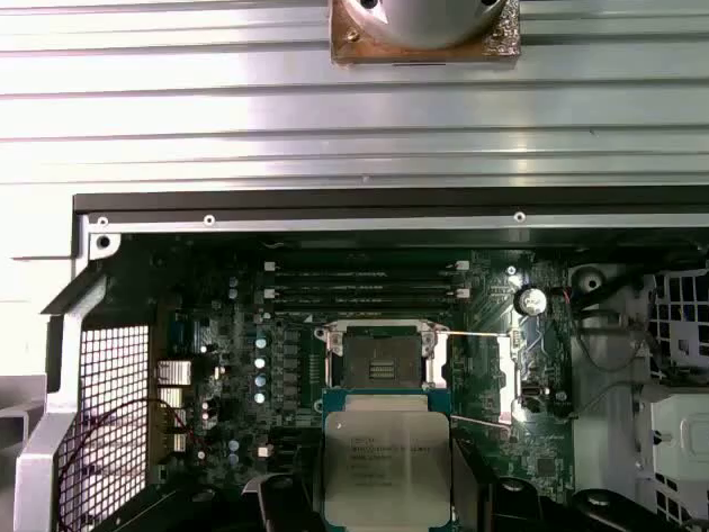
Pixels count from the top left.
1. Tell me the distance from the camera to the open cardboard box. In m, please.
Not in this picture
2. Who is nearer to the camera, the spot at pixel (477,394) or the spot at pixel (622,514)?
spot at pixel (622,514)
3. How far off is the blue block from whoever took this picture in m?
Blue block not visible
